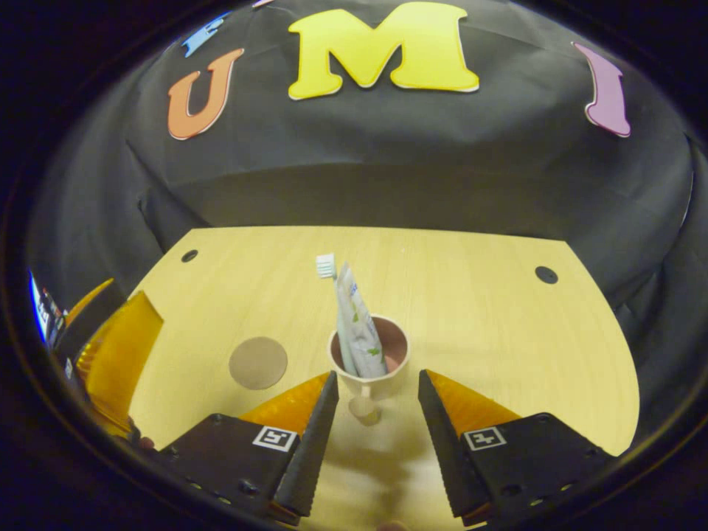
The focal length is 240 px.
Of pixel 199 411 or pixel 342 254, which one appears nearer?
pixel 199 411

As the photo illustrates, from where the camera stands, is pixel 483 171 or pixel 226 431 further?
pixel 483 171

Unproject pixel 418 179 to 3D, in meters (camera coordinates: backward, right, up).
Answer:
(-0.428, 0.119, 0.189)

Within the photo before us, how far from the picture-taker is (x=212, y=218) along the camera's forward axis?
24.33 inches

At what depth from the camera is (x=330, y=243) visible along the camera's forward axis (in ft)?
1.67

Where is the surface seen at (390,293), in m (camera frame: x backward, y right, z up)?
(-0.370, 0.056, -0.049)

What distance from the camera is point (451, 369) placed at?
24.8 cm

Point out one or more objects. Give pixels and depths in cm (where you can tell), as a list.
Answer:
- coaster (258, 363): 28.5 cm
- pale wooden tabletop (468, 324): 30.0 cm
- cup (396, 356)

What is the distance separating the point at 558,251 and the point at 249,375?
65.4 cm

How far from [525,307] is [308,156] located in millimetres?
494

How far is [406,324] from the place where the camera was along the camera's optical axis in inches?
12.46

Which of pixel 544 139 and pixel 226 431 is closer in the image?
pixel 226 431

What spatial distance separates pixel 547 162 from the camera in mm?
317

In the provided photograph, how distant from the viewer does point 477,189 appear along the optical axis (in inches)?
16.18

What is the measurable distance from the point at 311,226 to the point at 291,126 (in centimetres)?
27.7

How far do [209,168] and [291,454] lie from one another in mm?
653

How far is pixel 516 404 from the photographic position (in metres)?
0.19

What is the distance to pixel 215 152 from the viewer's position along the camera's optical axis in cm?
45.4
